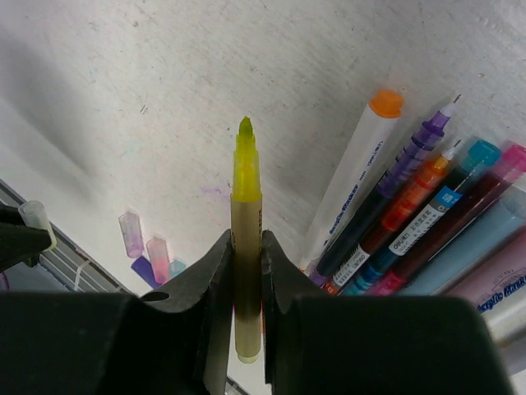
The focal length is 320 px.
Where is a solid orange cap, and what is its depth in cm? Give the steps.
Position in the image: (388, 102)
Endpoints: (371, 100), (401, 106)
Apparent span = sqrt((401 - 371)^2 + (106 - 100)^2) = 31 px
True span: about 1.1 cm
Depth = focal length * true span / apparent span = 320 * 1.1 / 31 = 11.4 cm
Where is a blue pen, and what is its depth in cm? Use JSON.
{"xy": [482, 154], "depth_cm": 11.5}
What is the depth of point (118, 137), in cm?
21.1
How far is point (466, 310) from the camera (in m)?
0.035
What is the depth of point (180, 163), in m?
0.197
